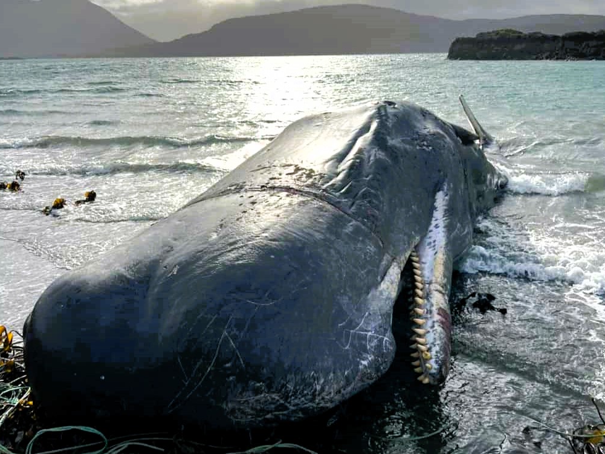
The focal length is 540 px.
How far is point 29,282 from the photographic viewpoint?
523 cm

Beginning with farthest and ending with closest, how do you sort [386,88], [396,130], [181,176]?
[386,88] → [181,176] → [396,130]

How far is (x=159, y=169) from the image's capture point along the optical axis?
1073cm

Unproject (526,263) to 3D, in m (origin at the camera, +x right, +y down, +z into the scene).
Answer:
(2.16, 0.35, 5.23)

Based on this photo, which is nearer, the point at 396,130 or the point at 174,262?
the point at 174,262

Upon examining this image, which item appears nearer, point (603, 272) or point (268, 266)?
point (268, 266)

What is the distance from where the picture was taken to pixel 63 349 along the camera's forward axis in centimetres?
256

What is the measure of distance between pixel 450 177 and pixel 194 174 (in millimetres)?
6478

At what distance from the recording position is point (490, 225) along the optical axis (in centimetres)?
639

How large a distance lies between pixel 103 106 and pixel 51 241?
59.4 feet

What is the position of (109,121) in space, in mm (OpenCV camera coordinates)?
(-6327, -3441, 17714)

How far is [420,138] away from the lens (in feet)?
15.0

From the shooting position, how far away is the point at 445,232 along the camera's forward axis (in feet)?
13.8

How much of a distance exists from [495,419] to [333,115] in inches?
106

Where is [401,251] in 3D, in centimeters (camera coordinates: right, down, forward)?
(66, 17, 362)

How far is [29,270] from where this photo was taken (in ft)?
18.4

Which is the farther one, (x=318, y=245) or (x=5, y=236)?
(x=5, y=236)

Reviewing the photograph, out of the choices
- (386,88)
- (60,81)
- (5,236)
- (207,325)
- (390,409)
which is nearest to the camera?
(207,325)

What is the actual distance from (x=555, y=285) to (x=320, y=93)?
82.6 ft

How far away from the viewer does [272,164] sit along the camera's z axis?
3799 millimetres

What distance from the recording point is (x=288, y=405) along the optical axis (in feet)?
8.51

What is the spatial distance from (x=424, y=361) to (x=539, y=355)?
1076 mm

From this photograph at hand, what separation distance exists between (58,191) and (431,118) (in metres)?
6.86
